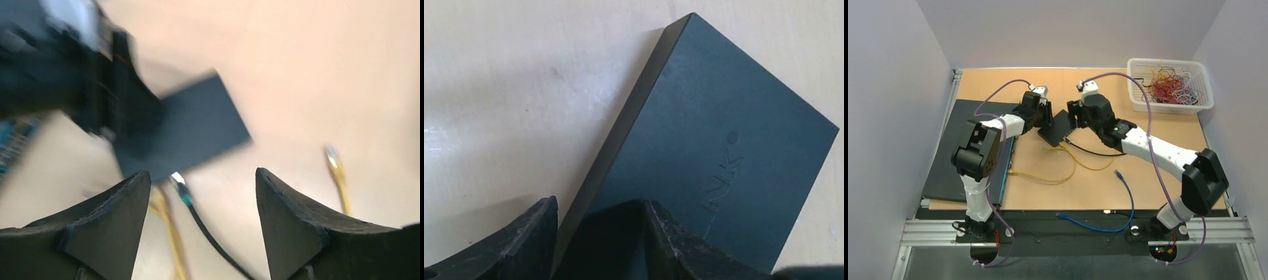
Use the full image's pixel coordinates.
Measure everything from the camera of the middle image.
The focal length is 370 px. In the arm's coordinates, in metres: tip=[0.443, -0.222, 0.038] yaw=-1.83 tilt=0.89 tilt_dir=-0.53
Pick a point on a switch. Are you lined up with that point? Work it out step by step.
Switch: at (723, 150)
Going straight down, the gripper lands at: (599, 205)
Error right in the image ≈ 0.053 m
Error up in the image ≈ 0.022 m
Image right, in the arm's axes = (cos(yaw), sin(yaw)) = (cos(-1.83), sin(-1.83)) = (-0.256, -0.967)
Image up, in the arm's axes = (-sin(yaw), cos(yaw)) = (0.967, -0.256)
Move = error right × image right + error up × image up = 0.053 × (-0.256, -0.967) + 0.022 × (0.967, -0.256) = (0.008, -0.057) m
Goal = tip + move = (0.443, -0.222) + (0.008, -0.057) = (0.451, -0.279) m
Length of the move = √(0.008² + (-0.057)²) = 0.058 m
Lined up (within 0.02 m)? 0.058 ≥ 0.02, so no
